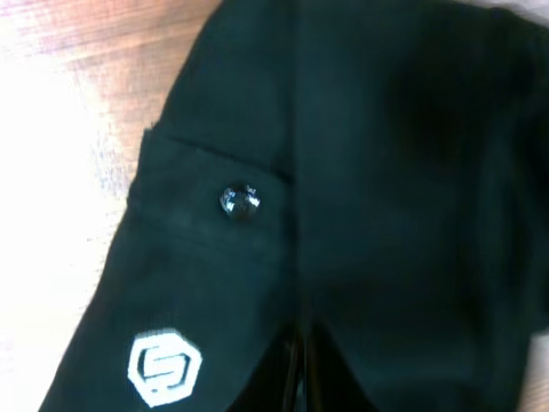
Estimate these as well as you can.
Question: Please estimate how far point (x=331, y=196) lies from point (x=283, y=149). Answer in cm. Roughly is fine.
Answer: 3cm

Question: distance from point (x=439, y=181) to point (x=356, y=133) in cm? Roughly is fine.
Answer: 5cm

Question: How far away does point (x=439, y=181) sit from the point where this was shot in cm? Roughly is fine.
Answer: 17cm

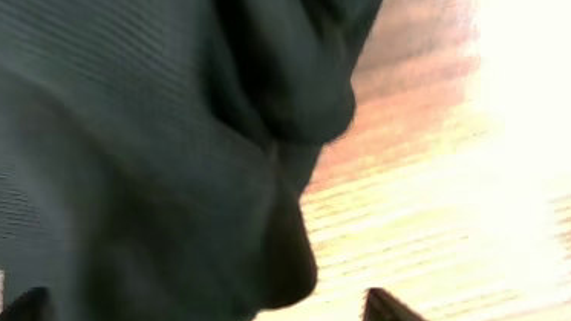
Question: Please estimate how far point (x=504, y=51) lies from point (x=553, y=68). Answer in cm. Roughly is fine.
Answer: 2cm

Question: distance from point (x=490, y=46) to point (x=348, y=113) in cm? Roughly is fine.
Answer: 5cm

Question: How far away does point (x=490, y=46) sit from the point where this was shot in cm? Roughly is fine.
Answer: 17cm

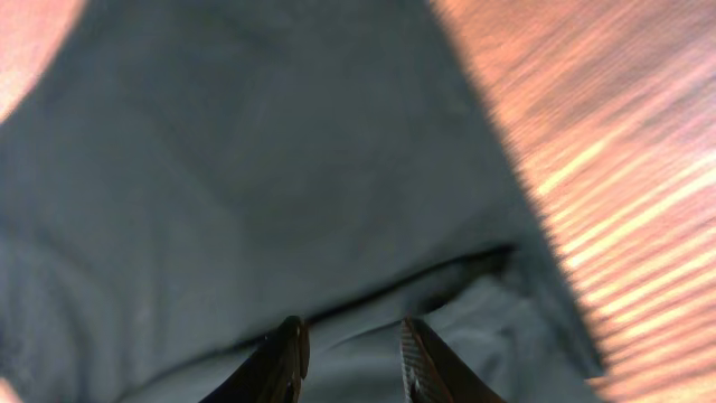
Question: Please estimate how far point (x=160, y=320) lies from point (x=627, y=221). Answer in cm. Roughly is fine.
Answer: 31cm

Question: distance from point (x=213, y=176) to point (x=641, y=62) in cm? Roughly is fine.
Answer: 21cm

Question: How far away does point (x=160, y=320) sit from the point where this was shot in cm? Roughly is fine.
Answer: 28cm

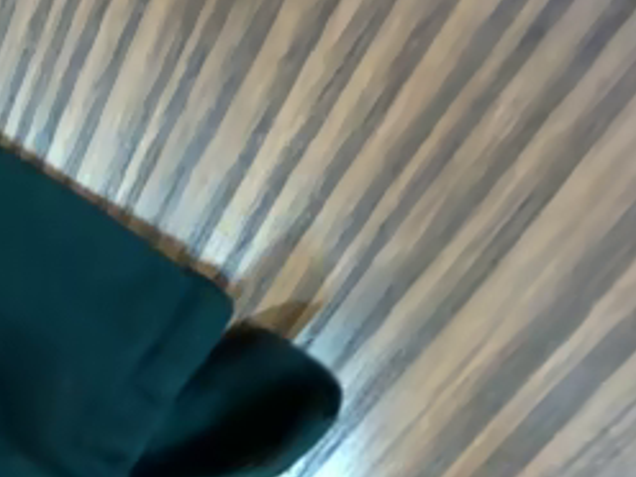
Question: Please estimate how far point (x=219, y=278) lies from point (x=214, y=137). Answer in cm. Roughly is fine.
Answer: 3cm

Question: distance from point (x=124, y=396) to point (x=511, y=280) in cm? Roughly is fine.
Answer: 8cm

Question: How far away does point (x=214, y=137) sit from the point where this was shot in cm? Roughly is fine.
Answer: 14cm

